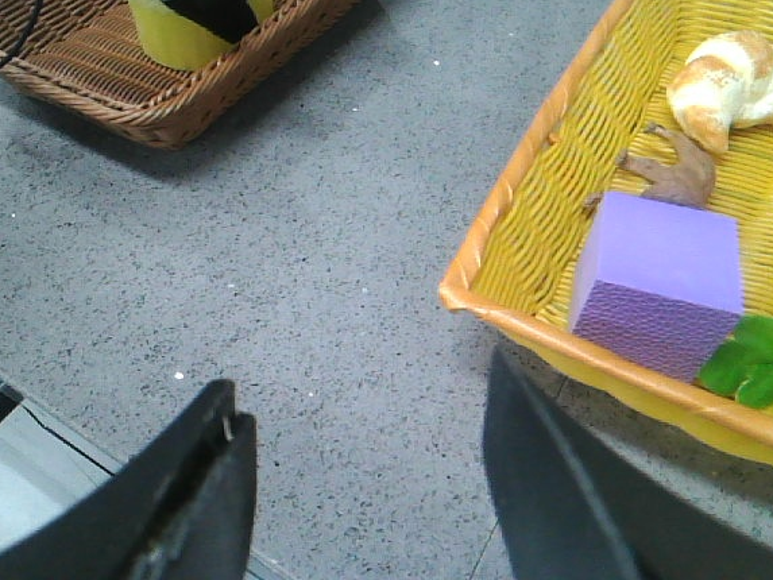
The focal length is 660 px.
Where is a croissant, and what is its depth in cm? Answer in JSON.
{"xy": [729, 84], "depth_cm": 41.3}
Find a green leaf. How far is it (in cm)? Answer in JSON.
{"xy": [758, 333], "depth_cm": 30.5}
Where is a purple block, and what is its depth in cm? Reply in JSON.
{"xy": [657, 296], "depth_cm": 28.5}
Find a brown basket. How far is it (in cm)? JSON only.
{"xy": [81, 61], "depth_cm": 54.4}
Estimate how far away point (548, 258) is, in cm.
36.0
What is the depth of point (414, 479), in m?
0.315
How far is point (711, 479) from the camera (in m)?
0.307
